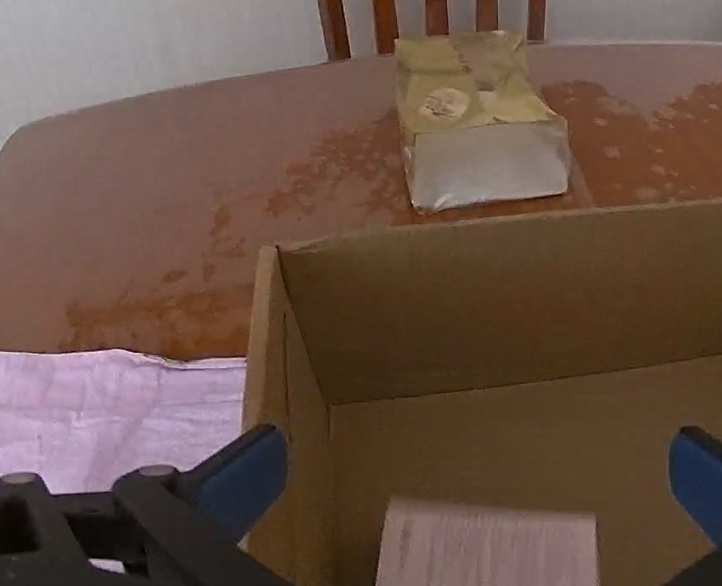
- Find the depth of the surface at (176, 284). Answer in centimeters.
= 36.1
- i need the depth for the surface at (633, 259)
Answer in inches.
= 8.7
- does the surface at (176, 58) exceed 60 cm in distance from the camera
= yes
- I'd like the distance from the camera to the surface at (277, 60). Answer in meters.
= 1.030
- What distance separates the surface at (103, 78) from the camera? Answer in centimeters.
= 103.1
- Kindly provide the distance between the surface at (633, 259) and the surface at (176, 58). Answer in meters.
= 0.983
